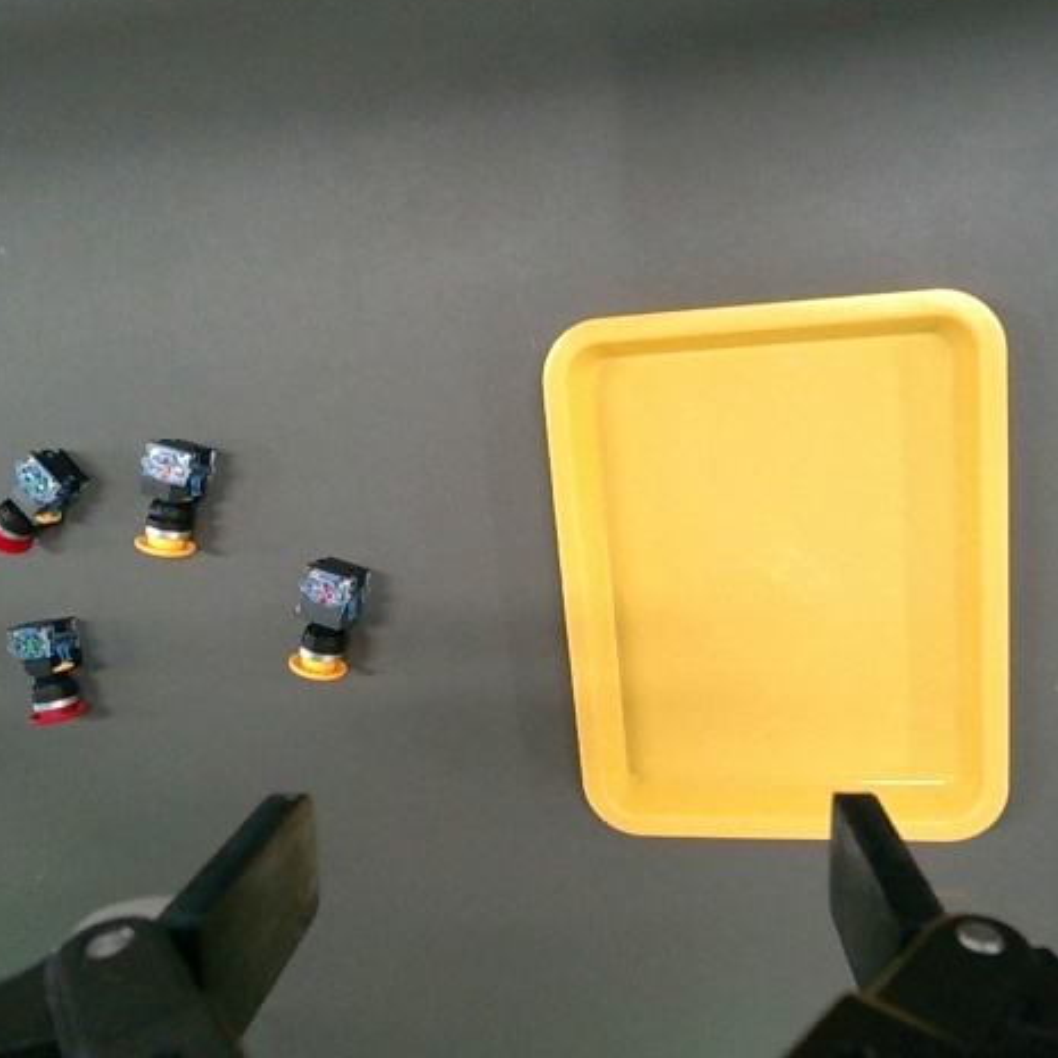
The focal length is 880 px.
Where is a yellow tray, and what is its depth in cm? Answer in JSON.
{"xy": [781, 472], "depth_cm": 54.4}
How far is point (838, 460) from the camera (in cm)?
53.7
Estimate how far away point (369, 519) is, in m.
0.61
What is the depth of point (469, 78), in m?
0.54
